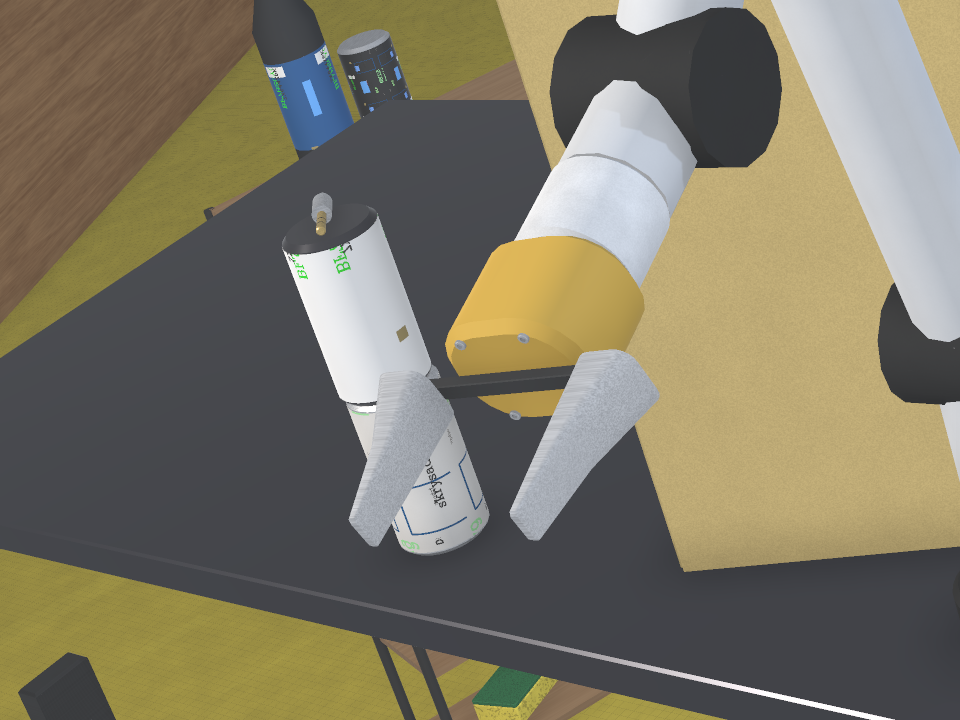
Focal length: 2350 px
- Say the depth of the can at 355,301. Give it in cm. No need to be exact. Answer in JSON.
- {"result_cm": 152}
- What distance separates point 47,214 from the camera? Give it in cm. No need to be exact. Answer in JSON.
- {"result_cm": 529}
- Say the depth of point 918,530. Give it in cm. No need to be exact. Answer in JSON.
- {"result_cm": 142}
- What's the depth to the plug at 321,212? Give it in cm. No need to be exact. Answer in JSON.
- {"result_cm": 153}
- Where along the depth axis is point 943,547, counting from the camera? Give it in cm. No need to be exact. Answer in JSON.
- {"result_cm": 142}
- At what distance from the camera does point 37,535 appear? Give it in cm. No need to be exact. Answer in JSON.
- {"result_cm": 185}
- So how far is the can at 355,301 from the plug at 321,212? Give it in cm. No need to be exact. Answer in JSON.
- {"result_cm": 6}
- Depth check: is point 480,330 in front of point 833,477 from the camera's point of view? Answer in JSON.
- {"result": true}
